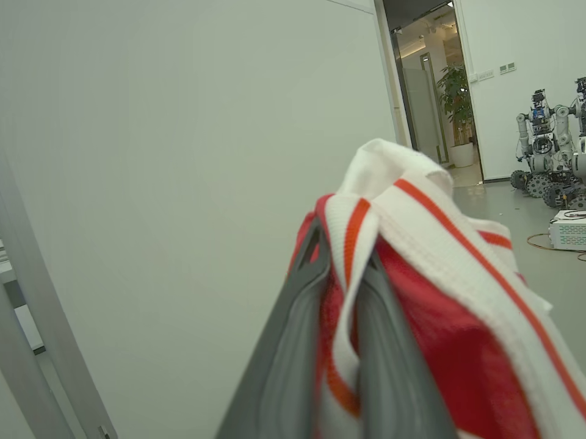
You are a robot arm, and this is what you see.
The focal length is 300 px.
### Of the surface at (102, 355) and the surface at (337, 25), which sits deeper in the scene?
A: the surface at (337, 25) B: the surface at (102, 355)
A

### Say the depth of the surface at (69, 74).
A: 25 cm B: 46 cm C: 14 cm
B

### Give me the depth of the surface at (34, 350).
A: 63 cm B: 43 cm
B

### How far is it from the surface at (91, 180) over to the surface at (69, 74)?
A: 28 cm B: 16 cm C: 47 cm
B

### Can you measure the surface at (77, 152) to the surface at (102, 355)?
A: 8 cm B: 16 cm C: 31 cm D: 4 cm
C

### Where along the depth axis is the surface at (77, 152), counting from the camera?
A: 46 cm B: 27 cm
A

